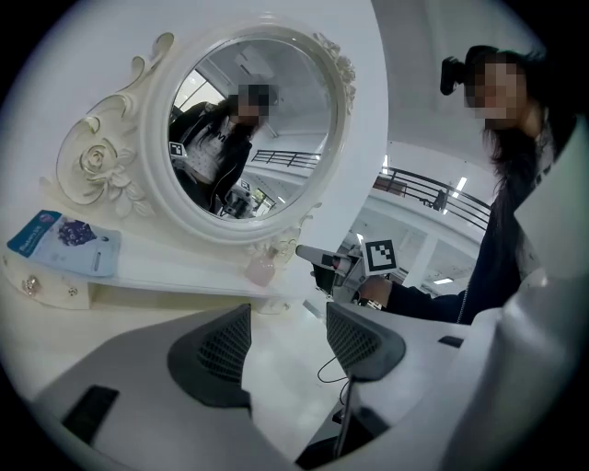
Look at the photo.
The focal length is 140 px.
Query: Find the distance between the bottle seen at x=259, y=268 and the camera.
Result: 14.1 inches
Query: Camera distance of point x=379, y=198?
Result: 102.3 inches
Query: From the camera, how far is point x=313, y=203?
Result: 19.0 inches
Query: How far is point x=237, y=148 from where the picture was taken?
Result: 11.2 inches
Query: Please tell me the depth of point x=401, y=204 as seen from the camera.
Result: 91.1 inches
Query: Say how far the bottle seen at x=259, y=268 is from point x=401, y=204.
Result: 120.2 inches
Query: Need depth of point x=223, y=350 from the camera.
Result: 2.7 inches
